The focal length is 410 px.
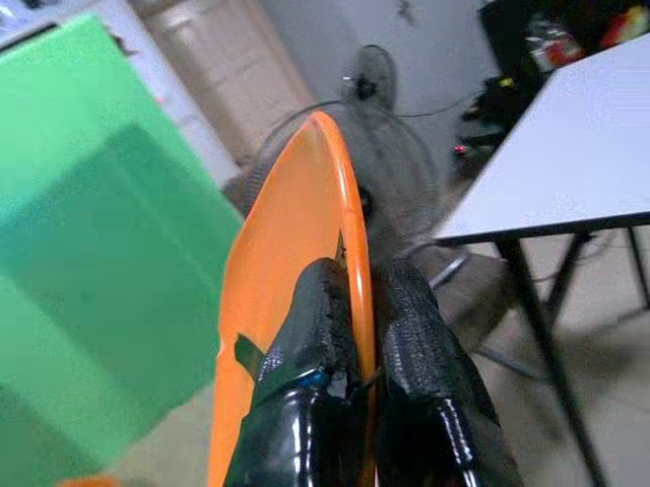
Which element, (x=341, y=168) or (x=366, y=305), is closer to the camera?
(x=366, y=305)

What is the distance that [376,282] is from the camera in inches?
3.11

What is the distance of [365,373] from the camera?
65mm

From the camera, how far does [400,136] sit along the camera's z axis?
90.6cm

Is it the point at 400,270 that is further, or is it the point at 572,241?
the point at 572,241

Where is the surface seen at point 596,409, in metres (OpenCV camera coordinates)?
(0.582, 0.366, 0.878)

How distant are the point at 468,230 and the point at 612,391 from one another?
63.1 centimetres

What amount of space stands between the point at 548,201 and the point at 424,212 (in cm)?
39.3

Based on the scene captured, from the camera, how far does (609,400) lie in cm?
87.9

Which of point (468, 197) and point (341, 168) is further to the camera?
point (468, 197)

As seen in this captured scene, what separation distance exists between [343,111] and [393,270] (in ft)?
2.703

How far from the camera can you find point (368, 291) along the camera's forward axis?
0.074 m

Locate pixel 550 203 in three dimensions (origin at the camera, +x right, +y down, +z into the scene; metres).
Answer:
(0.289, -0.046, 0.525)

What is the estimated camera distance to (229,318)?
0.806ft

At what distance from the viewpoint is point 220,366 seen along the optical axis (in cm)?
24.5

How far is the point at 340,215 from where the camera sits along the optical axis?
8.8cm

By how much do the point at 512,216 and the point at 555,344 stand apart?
0.227m

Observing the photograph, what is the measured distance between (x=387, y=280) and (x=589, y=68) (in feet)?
3.325

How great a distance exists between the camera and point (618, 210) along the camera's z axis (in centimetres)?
44.2

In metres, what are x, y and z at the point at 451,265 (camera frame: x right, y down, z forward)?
(0.298, 0.062, 0.973)

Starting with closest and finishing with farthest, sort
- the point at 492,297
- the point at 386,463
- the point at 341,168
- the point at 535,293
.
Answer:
the point at 386,463 → the point at 341,168 → the point at 535,293 → the point at 492,297

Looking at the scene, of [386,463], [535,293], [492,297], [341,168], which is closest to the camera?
[386,463]
